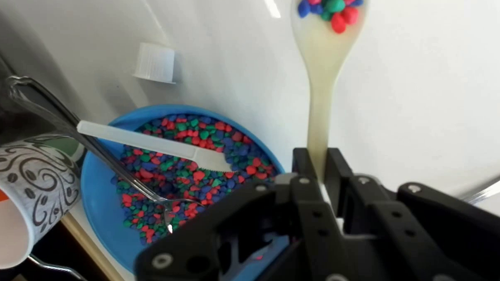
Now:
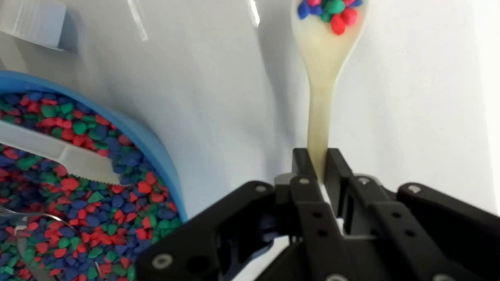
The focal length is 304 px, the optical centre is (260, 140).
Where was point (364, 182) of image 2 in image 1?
on the gripper
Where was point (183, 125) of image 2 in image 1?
[265, 121]
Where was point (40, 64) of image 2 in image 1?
[156, 94]
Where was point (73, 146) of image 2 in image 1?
[200, 148]
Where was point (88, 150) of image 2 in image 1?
[209, 149]
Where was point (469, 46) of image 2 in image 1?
[485, 21]
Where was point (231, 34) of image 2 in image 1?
[294, 48]
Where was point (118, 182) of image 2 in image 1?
[230, 170]
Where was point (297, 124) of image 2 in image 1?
[354, 106]
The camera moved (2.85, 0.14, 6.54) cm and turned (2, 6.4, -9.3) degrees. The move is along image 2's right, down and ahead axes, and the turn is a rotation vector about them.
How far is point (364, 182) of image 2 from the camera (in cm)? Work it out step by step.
Same point in image 1: it moves with the camera, so can't triangulate
Depth ~ 12.6 cm
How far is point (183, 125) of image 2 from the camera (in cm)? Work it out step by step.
Same point in image 1: (265, 121)
Lens distortion: small
Corrected for the turn = (265, 121) rotated by (-2, -6.4, 9.3) degrees = (233, 130)
Disparity in x = 233 - 183 = 50 px
Pixels from centre = 233 - 260 = -27 px
Depth = (focal length * move right - pixels from centre * move ahead) / disparity = (304 * 2.85 - (-27) * 6.54) / 50 = (866.4 - (-176.58)) / 50 = 1042.98 / 50 = 20.9 cm
